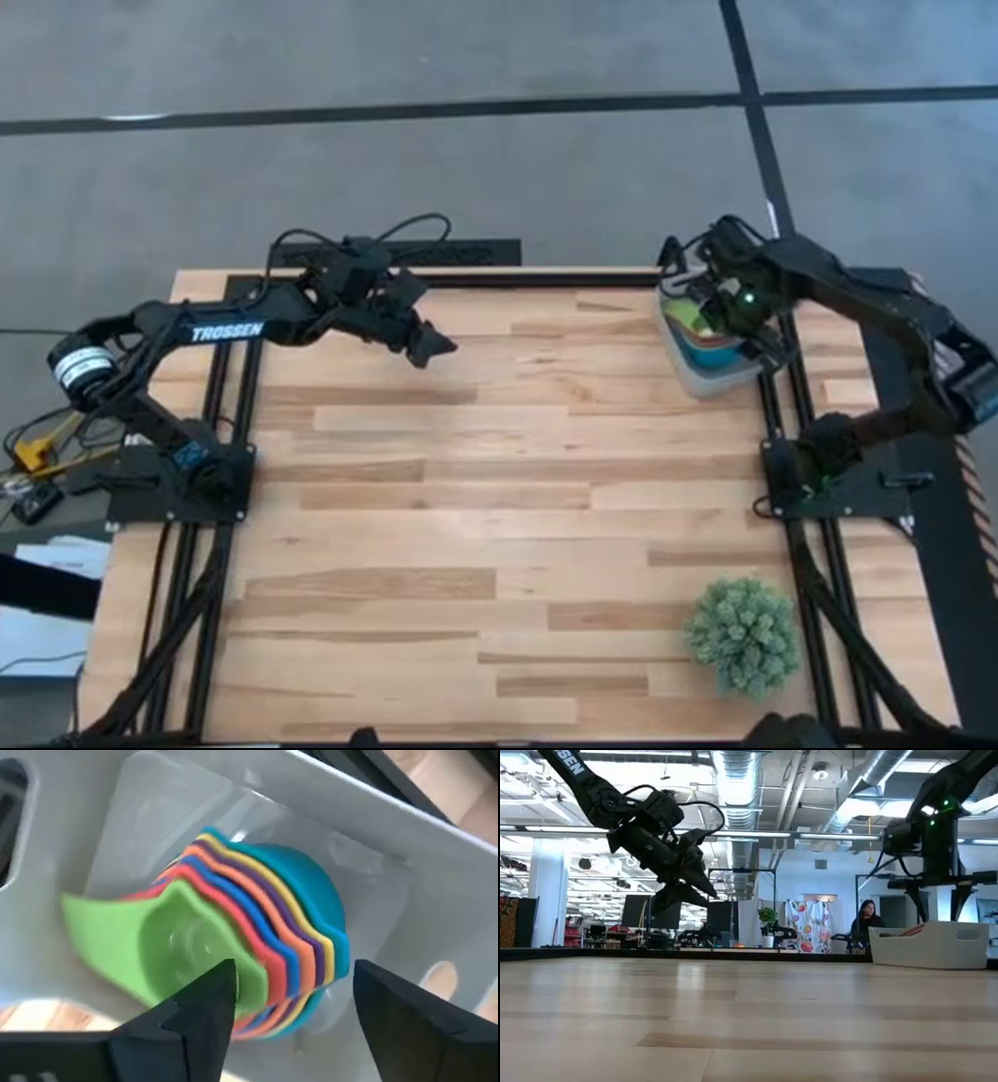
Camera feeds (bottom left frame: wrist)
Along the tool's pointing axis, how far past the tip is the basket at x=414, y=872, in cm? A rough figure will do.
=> ~8cm
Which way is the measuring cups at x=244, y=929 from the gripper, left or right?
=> left
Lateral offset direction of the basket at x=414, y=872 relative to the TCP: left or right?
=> right
